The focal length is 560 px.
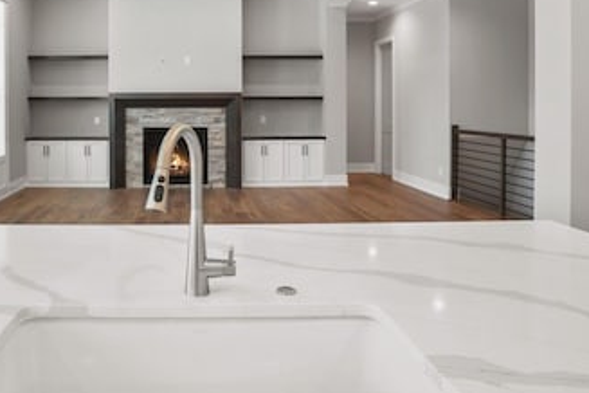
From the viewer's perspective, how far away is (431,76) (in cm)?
784

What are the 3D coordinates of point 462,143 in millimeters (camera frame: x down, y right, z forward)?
(-668, 1930, 7148)

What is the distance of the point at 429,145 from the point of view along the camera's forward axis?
7951 mm

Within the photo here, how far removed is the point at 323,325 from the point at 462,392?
1.19 ft

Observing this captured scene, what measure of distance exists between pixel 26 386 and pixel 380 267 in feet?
2.64

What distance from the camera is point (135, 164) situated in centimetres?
754

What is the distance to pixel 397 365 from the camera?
104 centimetres

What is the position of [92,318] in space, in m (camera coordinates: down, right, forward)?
(0.23, -0.39, 1.06)

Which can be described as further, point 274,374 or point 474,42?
point 474,42

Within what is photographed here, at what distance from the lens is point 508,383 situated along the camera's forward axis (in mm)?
859

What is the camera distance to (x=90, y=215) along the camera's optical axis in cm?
572

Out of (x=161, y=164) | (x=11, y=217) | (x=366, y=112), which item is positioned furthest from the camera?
(x=366, y=112)

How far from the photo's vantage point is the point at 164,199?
1.05 metres

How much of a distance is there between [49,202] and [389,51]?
239 inches

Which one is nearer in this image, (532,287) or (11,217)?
(532,287)

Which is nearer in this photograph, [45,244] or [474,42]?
[45,244]

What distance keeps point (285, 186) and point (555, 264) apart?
648cm

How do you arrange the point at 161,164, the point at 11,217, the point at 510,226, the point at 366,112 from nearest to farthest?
the point at 161,164 < the point at 510,226 < the point at 11,217 < the point at 366,112

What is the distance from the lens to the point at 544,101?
350 centimetres

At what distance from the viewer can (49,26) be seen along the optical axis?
24.8 ft

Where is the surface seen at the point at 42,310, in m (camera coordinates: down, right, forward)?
(0.22, -0.48, 1.03)

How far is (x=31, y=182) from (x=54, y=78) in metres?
1.57

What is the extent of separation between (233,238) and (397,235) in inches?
18.6
